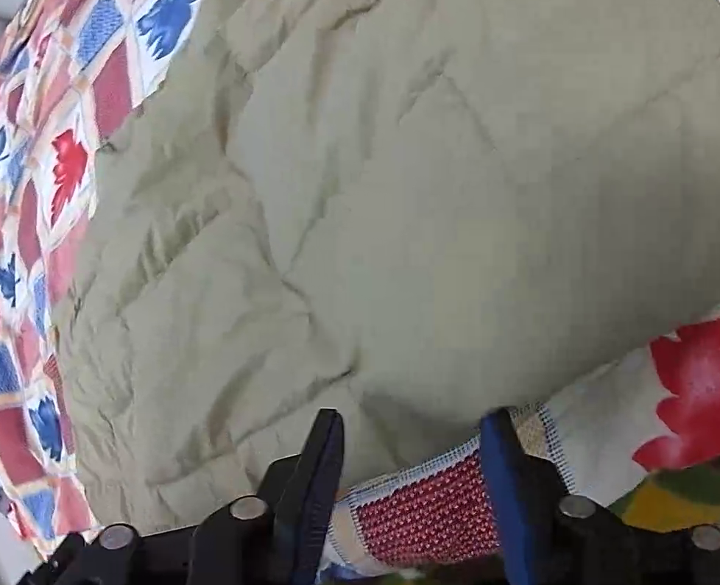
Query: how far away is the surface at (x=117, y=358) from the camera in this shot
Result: 292 millimetres
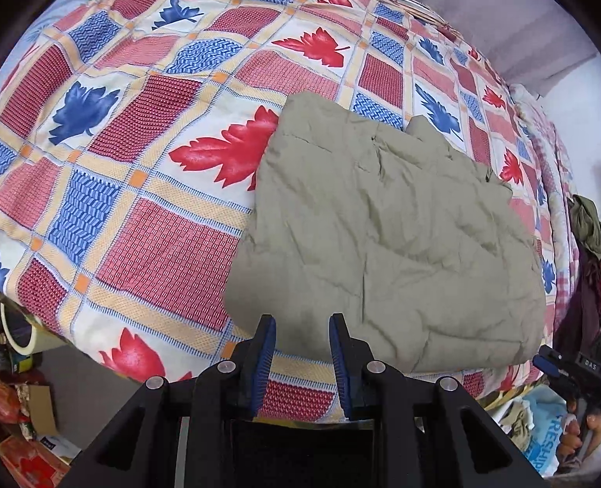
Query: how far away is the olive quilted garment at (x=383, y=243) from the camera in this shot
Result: 207 millimetres
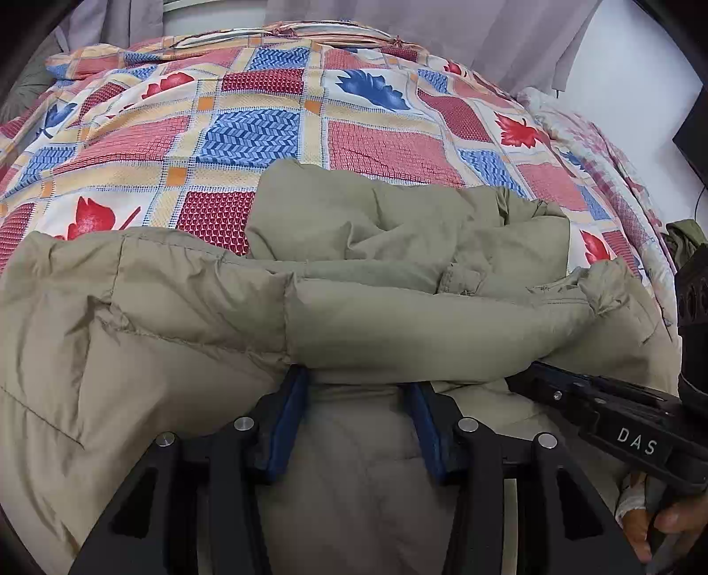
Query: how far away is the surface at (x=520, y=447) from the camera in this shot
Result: 62 millimetres
